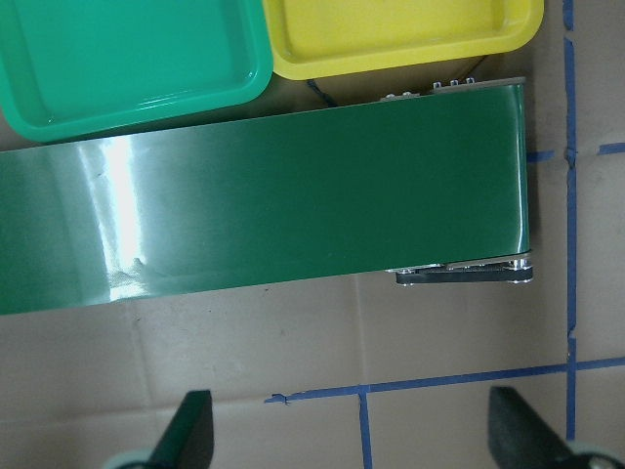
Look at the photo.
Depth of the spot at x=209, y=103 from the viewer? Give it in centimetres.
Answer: 42.3 cm
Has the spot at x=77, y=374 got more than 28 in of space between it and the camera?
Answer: No
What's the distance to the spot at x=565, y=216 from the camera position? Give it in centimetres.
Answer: 47.7 cm
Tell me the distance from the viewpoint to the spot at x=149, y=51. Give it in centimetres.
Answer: 43.9 cm
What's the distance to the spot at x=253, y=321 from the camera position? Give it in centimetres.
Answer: 50.0 cm
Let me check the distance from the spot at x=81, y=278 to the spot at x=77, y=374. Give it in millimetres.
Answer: 165 mm
